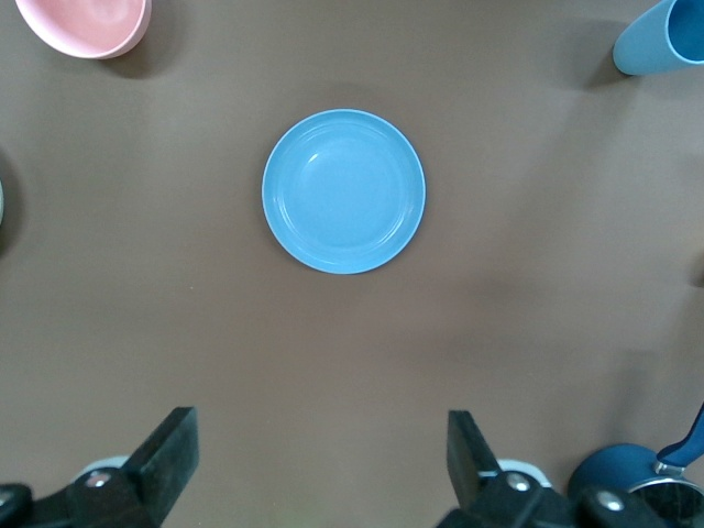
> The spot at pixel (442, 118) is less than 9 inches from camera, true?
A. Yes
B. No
B.
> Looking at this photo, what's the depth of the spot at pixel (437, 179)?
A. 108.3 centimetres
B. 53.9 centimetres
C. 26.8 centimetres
B.
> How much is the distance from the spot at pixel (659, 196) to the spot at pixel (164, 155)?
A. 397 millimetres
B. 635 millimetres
B.
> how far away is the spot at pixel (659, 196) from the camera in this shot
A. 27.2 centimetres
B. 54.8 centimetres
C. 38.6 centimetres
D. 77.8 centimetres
B.
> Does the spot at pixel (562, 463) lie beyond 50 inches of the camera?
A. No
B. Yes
A.
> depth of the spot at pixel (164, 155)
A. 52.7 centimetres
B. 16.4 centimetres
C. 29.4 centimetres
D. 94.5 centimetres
A.
